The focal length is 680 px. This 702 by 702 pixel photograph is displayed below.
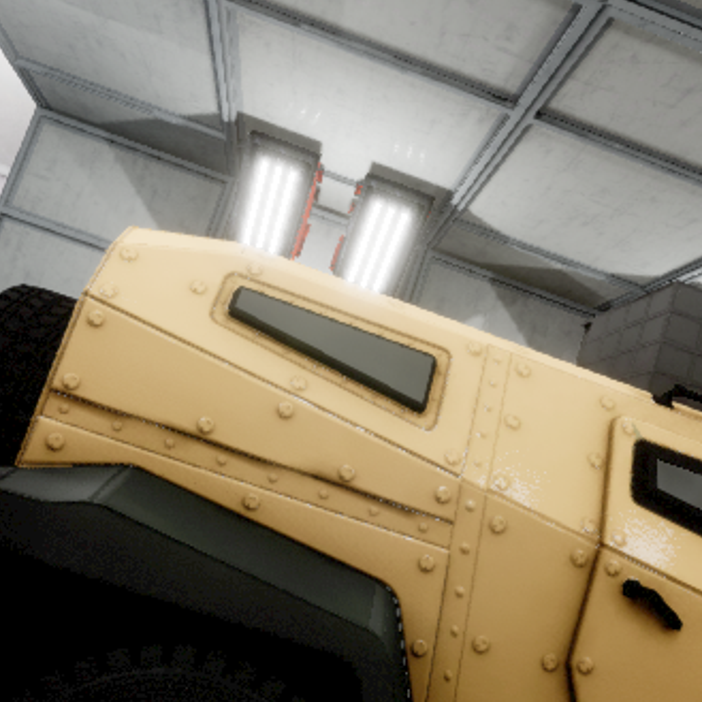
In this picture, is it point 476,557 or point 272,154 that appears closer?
point 476,557

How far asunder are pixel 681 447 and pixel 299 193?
4388 mm

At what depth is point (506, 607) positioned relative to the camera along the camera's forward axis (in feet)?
6.27

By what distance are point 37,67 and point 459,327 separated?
5353 millimetres

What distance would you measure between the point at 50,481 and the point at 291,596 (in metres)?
0.67

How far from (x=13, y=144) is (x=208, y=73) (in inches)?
183

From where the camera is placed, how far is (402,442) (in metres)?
1.95

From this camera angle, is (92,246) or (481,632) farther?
(92,246)

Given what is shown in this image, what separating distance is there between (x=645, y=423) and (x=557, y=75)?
2496 millimetres

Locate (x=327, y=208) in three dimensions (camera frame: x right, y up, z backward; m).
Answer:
(-0.24, 1.39, -6.96)

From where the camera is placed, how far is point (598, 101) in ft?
13.6

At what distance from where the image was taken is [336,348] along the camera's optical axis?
200 centimetres

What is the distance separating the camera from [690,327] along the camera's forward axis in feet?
9.08

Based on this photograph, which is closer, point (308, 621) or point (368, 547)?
point (308, 621)

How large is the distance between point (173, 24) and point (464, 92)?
203cm

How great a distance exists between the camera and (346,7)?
13.4ft

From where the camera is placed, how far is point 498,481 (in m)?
1.98

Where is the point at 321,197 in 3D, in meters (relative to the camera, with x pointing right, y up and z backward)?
(-0.30, 1.46, -6.76)

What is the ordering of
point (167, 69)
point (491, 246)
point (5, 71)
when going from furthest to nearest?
1. point (5, 71)
2. point (491, 246)
3. point (167, 69)

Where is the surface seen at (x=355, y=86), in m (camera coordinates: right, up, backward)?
(0.02, 1.77, -4.79)

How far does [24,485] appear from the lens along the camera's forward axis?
5.35 feet

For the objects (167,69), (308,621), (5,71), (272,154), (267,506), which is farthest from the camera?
(5,71)

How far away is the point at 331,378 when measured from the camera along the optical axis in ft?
6.51
